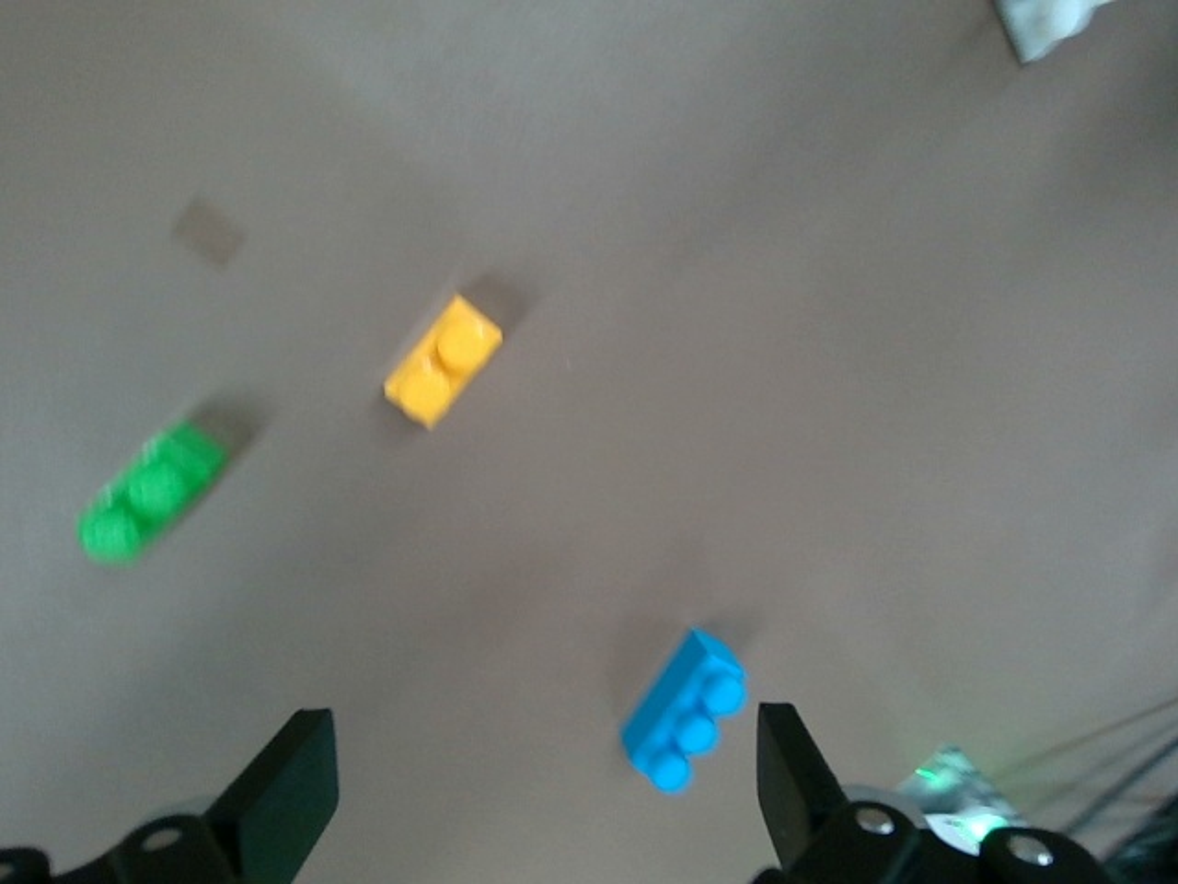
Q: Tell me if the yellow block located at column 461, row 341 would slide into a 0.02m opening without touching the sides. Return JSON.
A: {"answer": false}
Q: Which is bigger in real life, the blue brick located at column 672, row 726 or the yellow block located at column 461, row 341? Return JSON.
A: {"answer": "blue brick"}
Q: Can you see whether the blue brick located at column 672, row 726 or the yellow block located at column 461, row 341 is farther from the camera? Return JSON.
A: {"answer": "blue brick"}
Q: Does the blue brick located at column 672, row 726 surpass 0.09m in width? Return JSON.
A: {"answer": false}
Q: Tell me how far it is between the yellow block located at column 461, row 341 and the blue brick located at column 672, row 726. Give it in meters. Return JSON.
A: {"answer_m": 0.287}
